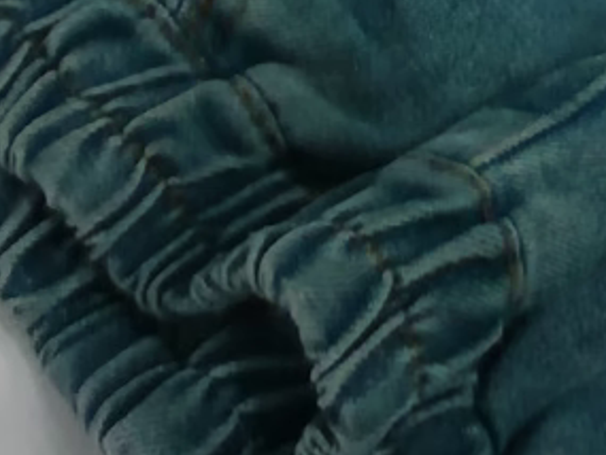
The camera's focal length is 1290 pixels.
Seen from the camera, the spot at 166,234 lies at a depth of 0.216 meters.
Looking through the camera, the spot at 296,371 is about 0.214 meters away.
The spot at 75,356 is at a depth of 0.214 meters.
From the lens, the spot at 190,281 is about 0.215 meters away.
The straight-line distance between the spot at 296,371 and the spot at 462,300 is 0.030 meters.
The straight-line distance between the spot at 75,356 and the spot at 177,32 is 0.062 meters.
